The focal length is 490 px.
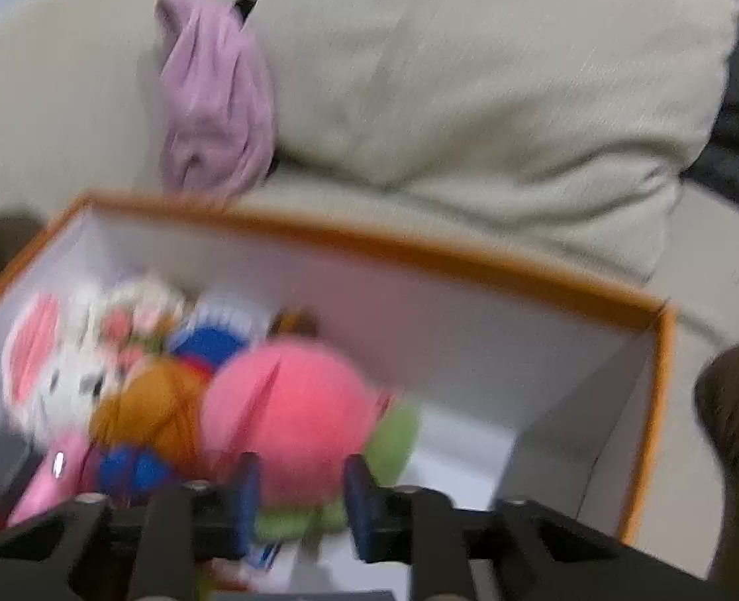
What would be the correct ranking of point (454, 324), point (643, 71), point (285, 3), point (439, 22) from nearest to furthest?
point (454, 324), point (643, 71), point (439, 22), point (285, 3)

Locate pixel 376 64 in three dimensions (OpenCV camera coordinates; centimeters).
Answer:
(0.9, -17.2, 33.4)

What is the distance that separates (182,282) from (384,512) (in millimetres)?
204

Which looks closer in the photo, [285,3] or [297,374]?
[297,374]

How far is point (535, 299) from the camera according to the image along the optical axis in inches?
6.13

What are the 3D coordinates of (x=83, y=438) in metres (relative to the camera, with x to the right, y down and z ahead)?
(-0.123, 0.058, 0.183)

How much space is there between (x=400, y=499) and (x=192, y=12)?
422 millimetres

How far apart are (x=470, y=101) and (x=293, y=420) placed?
238 mm

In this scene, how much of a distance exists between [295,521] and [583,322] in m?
0.14

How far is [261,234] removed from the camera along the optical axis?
0.652 feet

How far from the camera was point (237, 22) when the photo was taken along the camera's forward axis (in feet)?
1.24

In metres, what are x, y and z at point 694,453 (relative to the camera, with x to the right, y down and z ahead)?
(0.174, 0.074, 0.211)

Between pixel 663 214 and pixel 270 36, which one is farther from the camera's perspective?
pixel 270 36

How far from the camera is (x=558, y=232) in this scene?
0.975 ft

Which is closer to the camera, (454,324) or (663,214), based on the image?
(454,324)

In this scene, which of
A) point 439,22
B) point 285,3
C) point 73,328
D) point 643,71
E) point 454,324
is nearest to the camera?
point 454,324

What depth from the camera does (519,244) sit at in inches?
12.21

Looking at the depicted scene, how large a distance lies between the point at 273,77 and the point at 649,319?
35.2 cm

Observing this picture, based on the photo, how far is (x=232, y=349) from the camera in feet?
0.74

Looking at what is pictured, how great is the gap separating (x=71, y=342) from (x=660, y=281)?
34.2cm

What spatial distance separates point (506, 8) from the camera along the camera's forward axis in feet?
0.97

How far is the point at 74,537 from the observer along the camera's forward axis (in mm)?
61

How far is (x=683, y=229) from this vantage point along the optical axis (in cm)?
30.0
